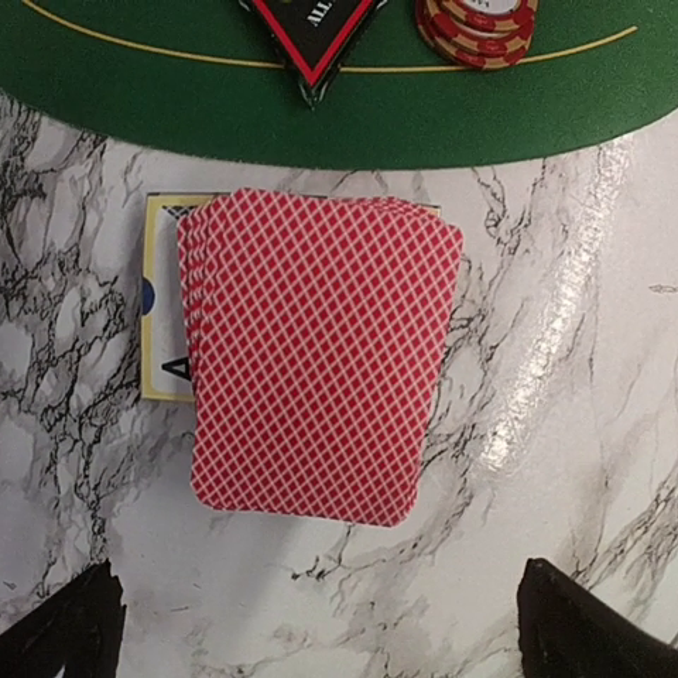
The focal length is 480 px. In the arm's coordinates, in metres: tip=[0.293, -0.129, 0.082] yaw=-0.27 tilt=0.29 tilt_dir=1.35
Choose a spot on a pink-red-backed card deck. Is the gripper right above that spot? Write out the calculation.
Pink-red-backed card deck: pixel (319, 297)
Going straight down, the gripper lands at: (320, 512)
Error right in the picture: about 0.001 m
Error up in the picture: about 0.061 m
Picture right, in the arm's axes = (cos(yaw), sin(yaw)) = (cos(-0.27), sin(-0.27)) = (0.964, -0.267)
Picture up, in the arm's axes = (-sin(yaw), cos(yaw)) = (0.267, 0.964)
Move = error right * picture right + error up * picture up = 0.001 * (0.964, -0.267) + 0.061 * (0.267, 0.964) = (0.017, 0.059) m
New position = tip + move = (0.293, -0.129) + (0.017, 0.059) = (0.310, -0.070) m
Distance to move = sqrt(0.017^2 + 0.059^2) = 0.061 m
Lined up (within 0.02 m)? 0.061 >= 0.02, so no
